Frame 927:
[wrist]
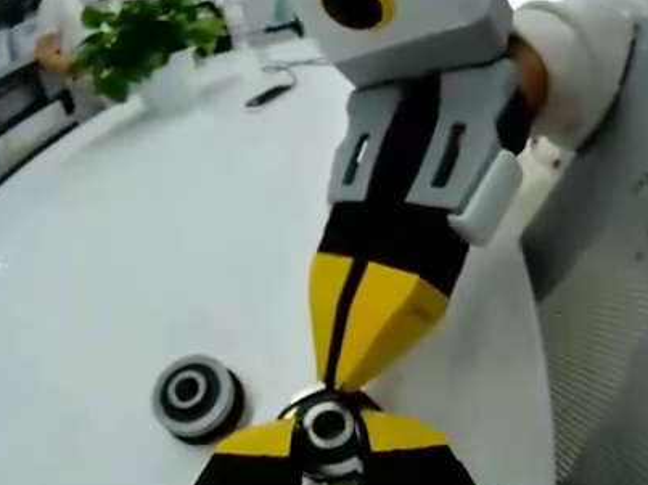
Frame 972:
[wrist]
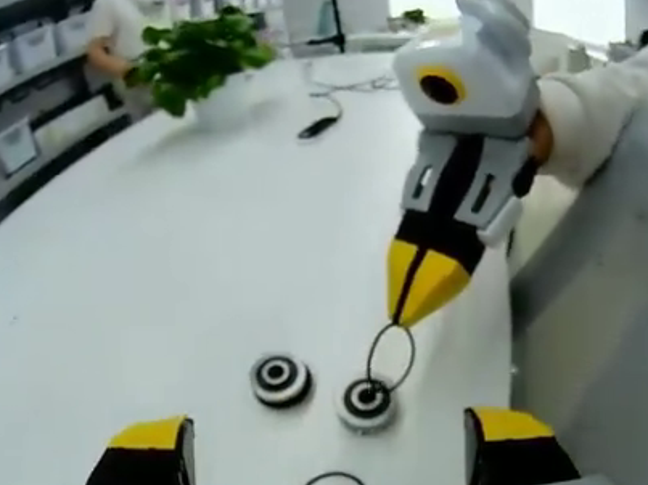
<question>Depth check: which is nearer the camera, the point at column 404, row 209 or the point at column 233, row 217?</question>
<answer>Looks like the point at column 404, row 209.</answer>
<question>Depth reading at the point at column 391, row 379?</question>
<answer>Estimated at 0.231 meters.</answer>
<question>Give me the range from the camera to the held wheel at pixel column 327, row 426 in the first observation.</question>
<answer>Estimated at 0.121 meters.</answer>
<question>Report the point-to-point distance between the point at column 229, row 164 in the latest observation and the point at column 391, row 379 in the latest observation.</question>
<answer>Straight line: 0.480 meters.</answer>
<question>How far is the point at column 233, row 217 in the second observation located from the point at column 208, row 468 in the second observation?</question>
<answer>Estimated: 0.314 meters.</answer>
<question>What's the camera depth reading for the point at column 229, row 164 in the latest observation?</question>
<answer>I'd estimate 0.585 meters.</answer>
